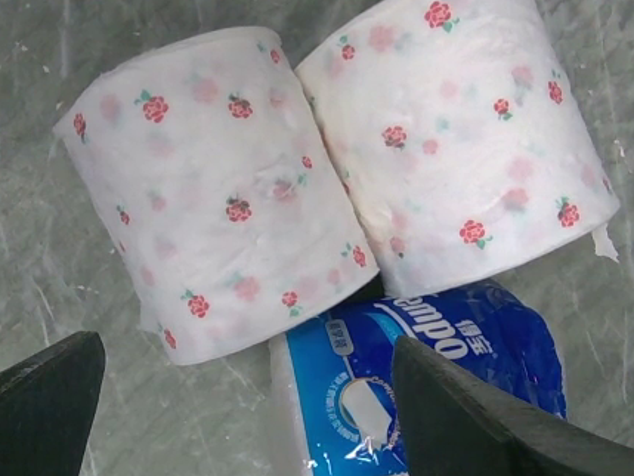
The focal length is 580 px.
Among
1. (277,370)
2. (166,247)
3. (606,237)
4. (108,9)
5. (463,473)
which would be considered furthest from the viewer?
(606,237)

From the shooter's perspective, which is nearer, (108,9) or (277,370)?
(277,370)

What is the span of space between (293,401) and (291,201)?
7.8 cm

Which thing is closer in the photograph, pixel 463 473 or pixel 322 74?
pixel 463 473

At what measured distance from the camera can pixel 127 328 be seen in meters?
0.315

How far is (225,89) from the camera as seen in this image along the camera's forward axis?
8.57 inches

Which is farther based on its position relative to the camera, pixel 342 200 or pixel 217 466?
pixel 217 466

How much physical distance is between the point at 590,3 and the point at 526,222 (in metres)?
0.179

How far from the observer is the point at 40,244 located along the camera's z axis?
0.310m

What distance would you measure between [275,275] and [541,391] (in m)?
0.113

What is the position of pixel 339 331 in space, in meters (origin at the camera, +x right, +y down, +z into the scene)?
(0.009, 0.040, 0.246)

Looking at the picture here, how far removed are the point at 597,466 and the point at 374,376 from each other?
16.3cm

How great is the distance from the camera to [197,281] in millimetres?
217

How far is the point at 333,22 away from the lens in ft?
1.066

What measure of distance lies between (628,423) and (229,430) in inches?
9.16

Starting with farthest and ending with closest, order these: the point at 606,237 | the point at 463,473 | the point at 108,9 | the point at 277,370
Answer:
1. the point at 606,237
2. the point at 108,9
3. the point at 277,370
4. the point at 463,473

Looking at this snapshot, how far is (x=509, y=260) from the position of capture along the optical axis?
0.230 m

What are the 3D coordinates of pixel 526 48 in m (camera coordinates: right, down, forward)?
(0.080, -0.072, 0.234)

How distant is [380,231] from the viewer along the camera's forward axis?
0.841 ft

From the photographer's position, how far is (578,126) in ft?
0.802

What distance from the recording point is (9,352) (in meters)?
0.309

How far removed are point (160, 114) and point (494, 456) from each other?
0.172 metres

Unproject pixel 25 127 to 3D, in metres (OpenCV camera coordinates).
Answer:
(-0.160, -0.060, 0.309)
